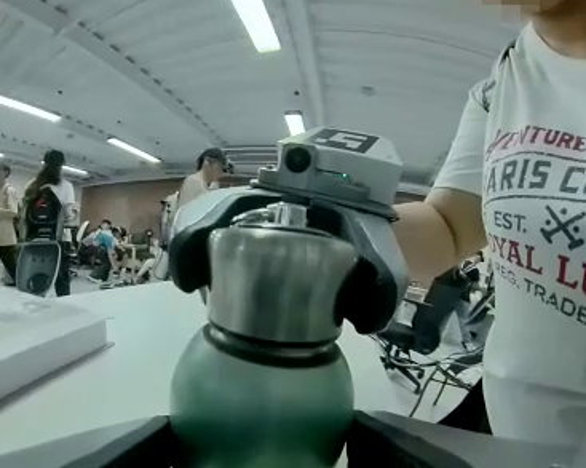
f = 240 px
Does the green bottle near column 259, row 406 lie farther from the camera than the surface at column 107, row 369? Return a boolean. false
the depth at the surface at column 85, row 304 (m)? roughly 0.33 m
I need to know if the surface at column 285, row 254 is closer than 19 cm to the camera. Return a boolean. true
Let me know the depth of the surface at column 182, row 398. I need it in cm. roughly 7 cm
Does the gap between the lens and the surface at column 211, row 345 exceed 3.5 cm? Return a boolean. true
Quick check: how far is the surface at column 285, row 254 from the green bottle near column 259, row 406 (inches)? roughly 2 in
